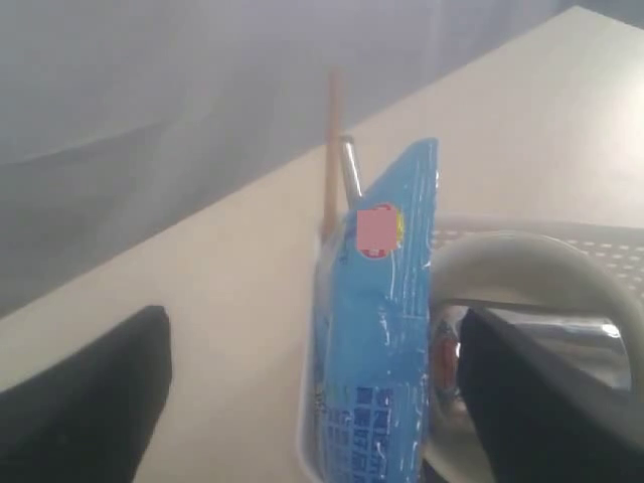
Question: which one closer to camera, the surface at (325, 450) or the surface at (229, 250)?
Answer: The surface at (325, 450).

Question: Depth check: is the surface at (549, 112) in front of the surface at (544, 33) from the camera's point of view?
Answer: Yes.

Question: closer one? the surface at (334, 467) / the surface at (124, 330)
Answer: The surface at (124, 330).

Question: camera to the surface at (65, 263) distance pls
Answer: About 73.1 cm.

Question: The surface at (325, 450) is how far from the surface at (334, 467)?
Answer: About 0.6 cm.

